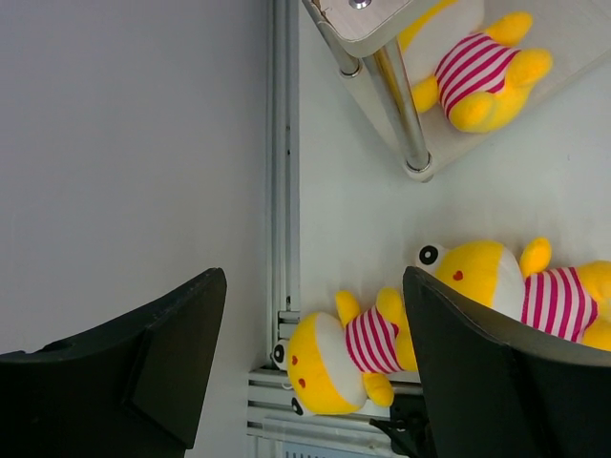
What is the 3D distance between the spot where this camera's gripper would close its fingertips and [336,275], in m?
0.39

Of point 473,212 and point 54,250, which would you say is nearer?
point 54,250

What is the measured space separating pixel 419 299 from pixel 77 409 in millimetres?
99

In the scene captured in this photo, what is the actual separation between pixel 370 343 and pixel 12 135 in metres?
0.39

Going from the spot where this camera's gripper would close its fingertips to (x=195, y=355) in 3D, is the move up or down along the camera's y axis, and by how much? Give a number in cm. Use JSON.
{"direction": "down", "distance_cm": 1.9}

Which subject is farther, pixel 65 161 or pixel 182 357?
pixel 65 161

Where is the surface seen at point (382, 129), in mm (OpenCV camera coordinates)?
(91, -127, 471)

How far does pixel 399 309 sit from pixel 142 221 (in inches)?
11.93

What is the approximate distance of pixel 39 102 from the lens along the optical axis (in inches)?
11.93

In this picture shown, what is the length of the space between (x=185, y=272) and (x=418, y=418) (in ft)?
1.12

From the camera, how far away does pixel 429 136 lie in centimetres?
43.6

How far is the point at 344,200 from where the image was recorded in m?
0.54

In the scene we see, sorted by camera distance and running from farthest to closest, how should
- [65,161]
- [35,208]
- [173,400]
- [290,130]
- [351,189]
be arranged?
[290,130]
[351,189]
[65,161]
[35,208]
[173,400]

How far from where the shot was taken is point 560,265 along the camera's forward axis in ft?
1.42

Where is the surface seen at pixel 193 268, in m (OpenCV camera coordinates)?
(-0.147, 0.049, 0.467)

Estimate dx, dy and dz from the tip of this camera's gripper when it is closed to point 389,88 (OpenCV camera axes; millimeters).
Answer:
(54, -116, 106)

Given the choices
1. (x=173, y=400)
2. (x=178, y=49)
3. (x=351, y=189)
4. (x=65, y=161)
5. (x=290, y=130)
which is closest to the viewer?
(x=173, y=400)

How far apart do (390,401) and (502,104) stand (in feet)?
1.13

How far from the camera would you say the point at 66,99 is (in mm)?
324

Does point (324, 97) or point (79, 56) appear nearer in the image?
point (79, 56)

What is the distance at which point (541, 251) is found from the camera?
15.57 inches

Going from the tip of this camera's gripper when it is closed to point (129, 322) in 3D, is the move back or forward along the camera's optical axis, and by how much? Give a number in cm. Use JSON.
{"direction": "back", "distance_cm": 5.8}

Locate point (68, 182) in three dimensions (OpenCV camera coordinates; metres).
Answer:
(-0.211, -0.041, 0.322)

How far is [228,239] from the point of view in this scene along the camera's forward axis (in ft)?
1.76

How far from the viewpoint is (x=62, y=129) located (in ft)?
1.05

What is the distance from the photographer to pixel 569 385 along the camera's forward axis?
0.168ft

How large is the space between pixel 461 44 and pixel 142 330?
1.336 feet
